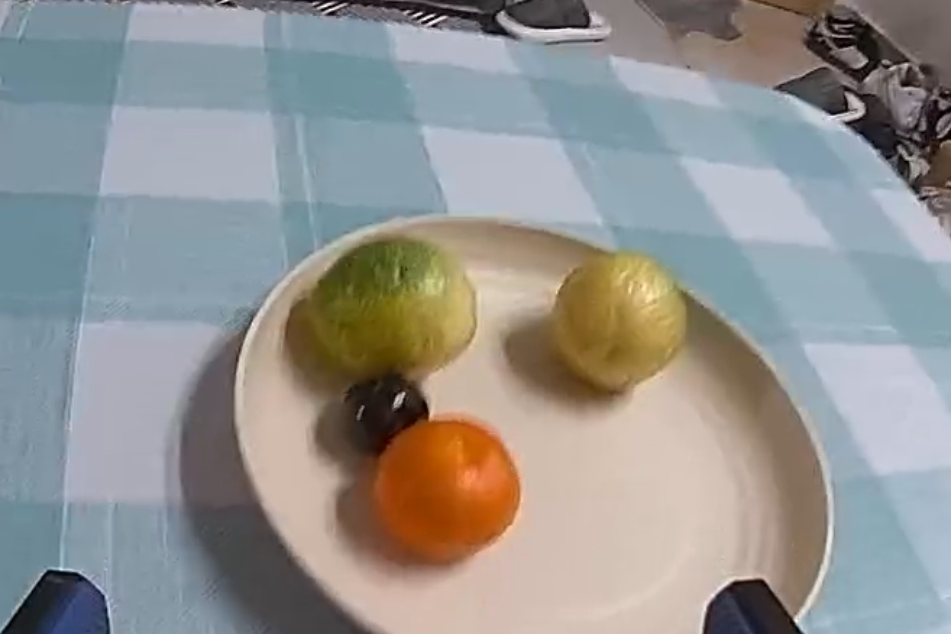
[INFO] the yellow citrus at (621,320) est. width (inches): 1.9
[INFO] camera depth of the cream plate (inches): 10.0
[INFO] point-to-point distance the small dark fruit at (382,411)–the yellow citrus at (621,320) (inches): 3.5
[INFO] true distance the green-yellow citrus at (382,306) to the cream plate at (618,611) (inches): 4.6
